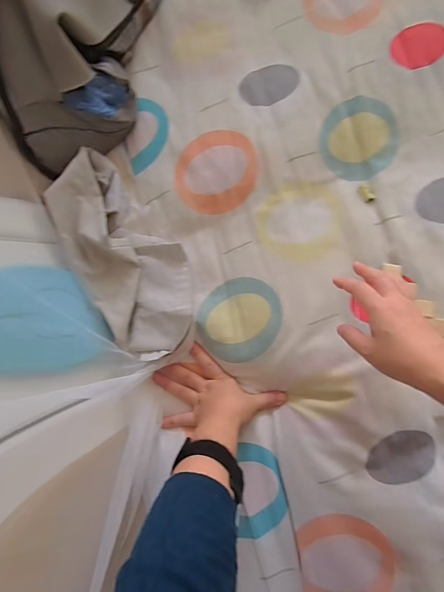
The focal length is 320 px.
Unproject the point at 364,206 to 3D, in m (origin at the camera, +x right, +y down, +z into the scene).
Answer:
(0.207, -0.130, 0.464)

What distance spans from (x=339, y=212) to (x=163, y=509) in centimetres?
41.9

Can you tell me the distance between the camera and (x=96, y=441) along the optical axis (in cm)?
40.8

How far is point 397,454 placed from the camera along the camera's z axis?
1.333 ft

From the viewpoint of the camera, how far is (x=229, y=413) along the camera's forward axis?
0.385 meters

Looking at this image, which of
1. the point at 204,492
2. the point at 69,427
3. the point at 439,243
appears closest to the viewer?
the point at 204,492

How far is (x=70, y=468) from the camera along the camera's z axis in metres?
0.372

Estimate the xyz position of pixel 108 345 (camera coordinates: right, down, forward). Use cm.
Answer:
(-15.0, 6.7, 44.1)

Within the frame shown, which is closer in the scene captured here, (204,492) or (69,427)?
(204,492)

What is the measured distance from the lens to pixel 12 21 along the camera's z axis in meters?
0.414

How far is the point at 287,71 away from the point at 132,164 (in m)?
0.274

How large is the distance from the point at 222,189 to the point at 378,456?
41.8 centimetres

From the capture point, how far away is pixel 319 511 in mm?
405

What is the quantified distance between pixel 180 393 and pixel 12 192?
13.59 inches

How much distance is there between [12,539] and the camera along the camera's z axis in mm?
307

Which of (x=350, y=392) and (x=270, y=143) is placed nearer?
(x=350, y=392)

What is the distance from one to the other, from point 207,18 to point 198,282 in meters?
0.423

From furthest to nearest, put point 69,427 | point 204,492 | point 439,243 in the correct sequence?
1. point 439,243
2. point 69,427
3. point 204,492

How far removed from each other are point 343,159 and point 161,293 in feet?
1.092

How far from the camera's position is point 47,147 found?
461mm

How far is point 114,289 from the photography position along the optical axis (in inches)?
18.04

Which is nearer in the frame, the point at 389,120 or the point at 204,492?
the point at 204,492

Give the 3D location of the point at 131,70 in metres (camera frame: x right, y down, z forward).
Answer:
(-0.141, -0.353, 0.519)
